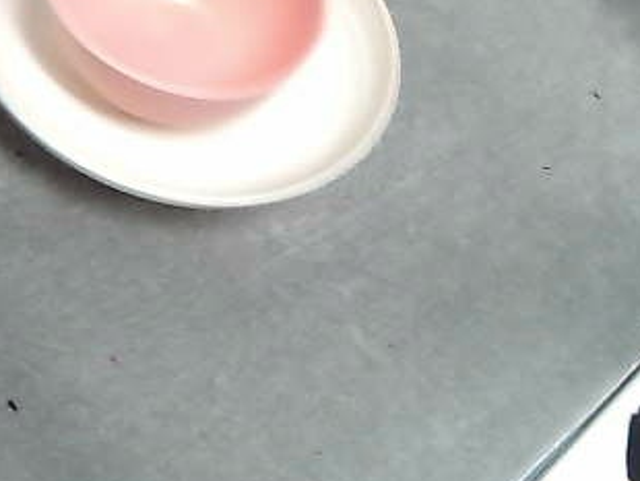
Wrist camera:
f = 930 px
- the plate near (250,143) distance from lens (centimetres): 45.9
- distance camera to pixel (630,197) (centimetres): 54.2
- farther target (pixel (104,81), pixel (593,65)): pixel (593,65)
- pixel (71,242) to the plate near (250,143) dist (centimetres): 10.2
